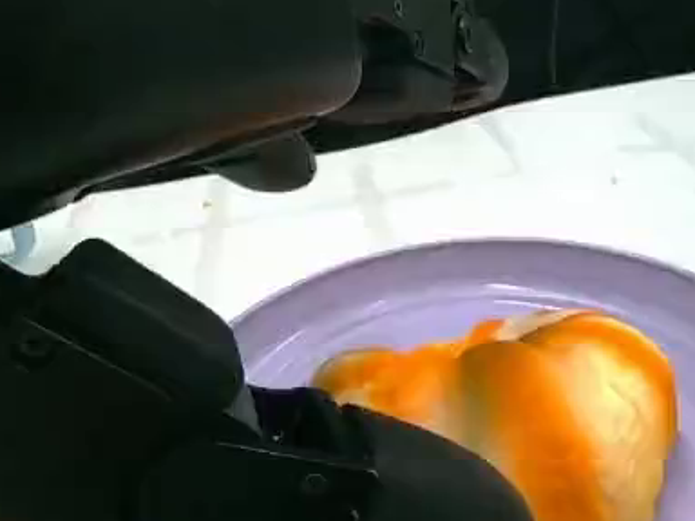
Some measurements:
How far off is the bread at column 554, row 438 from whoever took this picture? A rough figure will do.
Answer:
16 cm
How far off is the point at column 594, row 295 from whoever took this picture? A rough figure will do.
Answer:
26 cm
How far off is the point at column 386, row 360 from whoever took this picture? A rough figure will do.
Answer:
20 cm
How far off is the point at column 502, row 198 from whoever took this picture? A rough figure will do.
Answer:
38 cm
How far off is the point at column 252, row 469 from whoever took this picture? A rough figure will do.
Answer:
9 cm
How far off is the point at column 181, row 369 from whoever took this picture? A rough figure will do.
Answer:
9 cm
